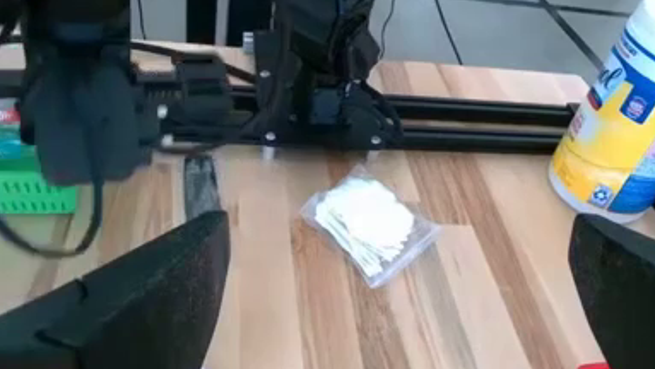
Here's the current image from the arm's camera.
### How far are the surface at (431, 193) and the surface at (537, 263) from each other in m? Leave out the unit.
0.119

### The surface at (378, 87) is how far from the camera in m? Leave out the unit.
0.668

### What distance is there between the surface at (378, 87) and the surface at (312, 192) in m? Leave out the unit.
0.203

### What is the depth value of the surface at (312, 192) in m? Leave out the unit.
0.527

